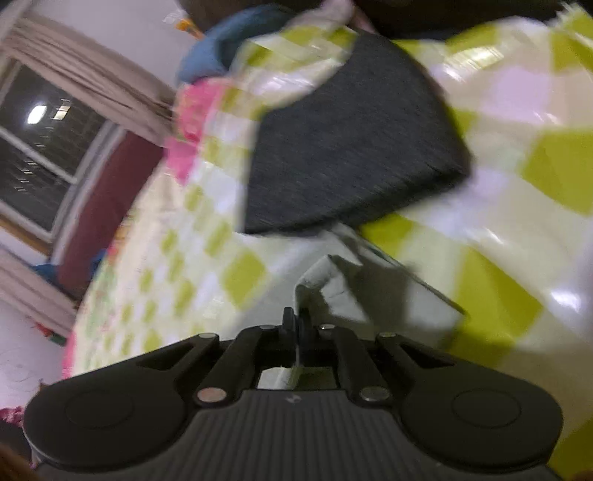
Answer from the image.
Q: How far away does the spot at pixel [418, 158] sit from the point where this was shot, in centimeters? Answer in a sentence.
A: The spot at pixel [418, 158] lies at roughly 16.4 cm from the camera.
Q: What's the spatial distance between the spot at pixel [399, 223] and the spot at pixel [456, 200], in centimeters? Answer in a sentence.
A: In the real scene, the spot at pixel [399, 223] and the spot at pixel [456, 200] are separated by 4.6 cm, point to point.
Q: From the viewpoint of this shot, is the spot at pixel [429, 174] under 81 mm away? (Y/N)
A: N
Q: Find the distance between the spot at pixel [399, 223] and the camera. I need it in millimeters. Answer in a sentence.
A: Seen from the camera, the spot at pixel [399, 223] lies at a depth of 190 mm.
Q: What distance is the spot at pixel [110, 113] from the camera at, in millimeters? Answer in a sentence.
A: The spot at pixel [110, 113] has a depth from the camera of 1517 mm.
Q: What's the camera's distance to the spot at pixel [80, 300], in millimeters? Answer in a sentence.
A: The camera is separated from the spot at pixel [80, 300] by 1940 mm.
